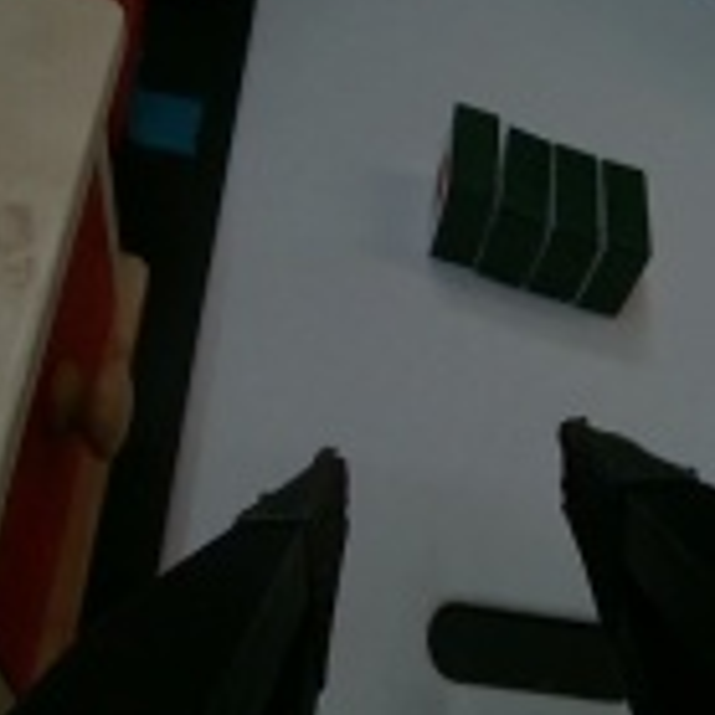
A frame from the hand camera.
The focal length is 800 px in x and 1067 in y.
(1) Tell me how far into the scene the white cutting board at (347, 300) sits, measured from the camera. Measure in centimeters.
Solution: 33.5cm
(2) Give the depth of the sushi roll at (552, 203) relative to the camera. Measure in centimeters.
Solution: 32.8cm
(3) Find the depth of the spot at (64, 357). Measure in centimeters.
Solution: 24.3cm
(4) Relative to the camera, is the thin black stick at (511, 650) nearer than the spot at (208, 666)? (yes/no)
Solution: no
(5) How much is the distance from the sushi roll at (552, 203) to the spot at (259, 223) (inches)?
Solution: 4.9in
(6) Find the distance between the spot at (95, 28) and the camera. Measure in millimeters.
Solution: 229mm
